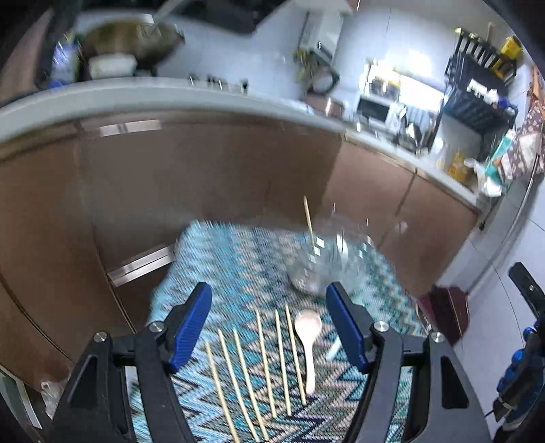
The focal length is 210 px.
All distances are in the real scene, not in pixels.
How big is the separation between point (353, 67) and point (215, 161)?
1609 mm

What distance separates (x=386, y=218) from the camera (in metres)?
1.036

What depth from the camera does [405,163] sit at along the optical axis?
0.876 metres

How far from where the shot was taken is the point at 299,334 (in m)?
0.323

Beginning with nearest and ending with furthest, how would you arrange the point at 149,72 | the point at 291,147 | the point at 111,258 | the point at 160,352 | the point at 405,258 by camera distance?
the point at 160,352, the point at 111,258, the point at 149,72, the point at 291,147, the point at 405,258

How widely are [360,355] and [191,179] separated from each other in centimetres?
46.0

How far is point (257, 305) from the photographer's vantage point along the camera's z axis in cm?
36.9

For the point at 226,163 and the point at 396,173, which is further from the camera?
the point at 396,173

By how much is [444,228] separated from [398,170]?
1.347 ft

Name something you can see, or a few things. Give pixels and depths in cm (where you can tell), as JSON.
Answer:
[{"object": "clear glass holder", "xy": [324, 266]}, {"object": "zigzag-patterned cloth", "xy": [238, 259], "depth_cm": 45.8}, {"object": "pale pink spoon", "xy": [308, 341], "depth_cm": 31.7}]

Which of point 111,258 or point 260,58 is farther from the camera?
point 260,58

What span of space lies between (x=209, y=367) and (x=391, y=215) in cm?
111.0

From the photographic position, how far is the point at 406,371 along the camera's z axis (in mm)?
277

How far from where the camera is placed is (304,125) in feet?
2.227

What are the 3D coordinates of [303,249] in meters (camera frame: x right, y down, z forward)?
(0.063, 0.037, 0.391)

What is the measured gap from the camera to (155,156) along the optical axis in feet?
1.101

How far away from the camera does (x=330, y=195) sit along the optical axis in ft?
3.941

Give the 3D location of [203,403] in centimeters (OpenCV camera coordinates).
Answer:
(-9.0, 23.6, 20.0)
